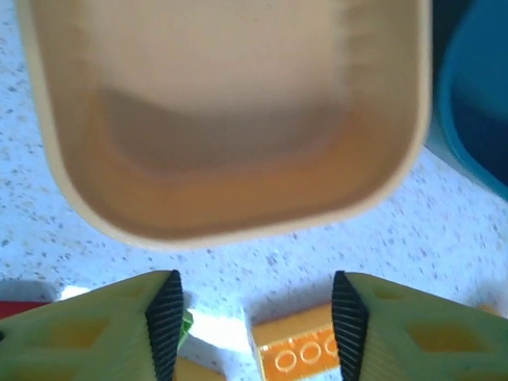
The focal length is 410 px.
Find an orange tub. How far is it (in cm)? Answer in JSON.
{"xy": [221, 50], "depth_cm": 22.0}
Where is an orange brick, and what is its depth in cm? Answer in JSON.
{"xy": [299, 357], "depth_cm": 24.3}
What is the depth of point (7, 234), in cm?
21.3
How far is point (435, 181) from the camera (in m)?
0.270
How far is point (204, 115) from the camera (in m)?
0.224
